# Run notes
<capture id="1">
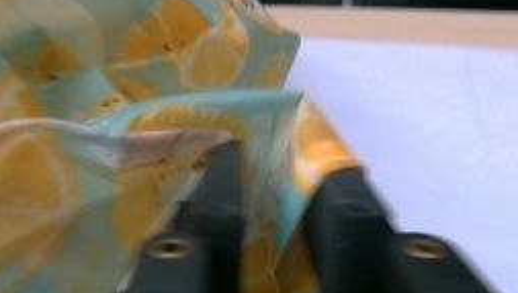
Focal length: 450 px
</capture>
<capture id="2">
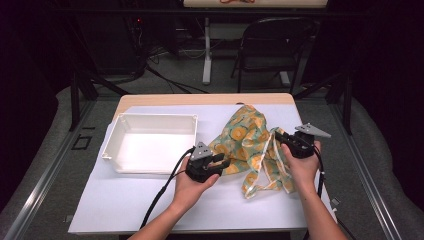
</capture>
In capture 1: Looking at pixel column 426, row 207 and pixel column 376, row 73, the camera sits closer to pixel column 426, row 207.
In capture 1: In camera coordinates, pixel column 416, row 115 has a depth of 271mm.
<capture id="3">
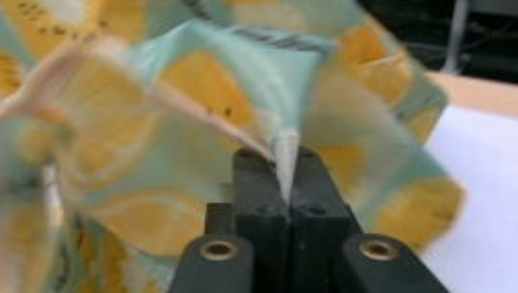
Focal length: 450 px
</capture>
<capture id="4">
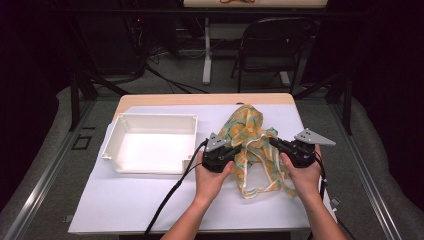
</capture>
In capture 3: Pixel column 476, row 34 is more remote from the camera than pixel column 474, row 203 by 1460mm.
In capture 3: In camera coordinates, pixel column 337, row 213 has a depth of 79mm.
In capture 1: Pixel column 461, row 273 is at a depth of 65mm.
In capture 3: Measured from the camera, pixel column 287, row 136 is 98mm away.
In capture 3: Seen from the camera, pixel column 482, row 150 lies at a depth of 333mm.
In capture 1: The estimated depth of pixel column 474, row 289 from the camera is 62mm.
